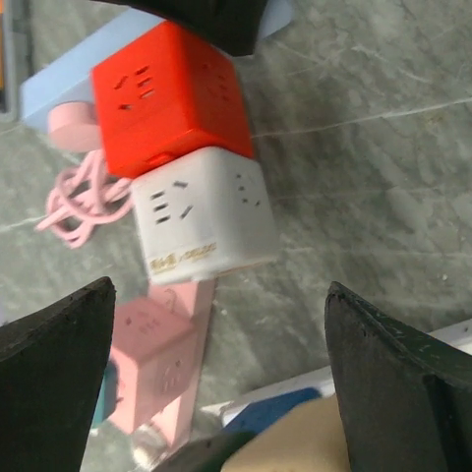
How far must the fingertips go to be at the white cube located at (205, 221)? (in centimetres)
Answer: 5.5 centimetres
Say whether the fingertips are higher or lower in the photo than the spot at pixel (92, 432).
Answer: higher
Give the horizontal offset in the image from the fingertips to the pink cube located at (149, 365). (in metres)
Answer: left by 0.051 metres
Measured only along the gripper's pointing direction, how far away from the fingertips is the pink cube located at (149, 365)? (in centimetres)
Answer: 3.0 centimetres
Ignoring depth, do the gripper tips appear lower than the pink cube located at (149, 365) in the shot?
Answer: no
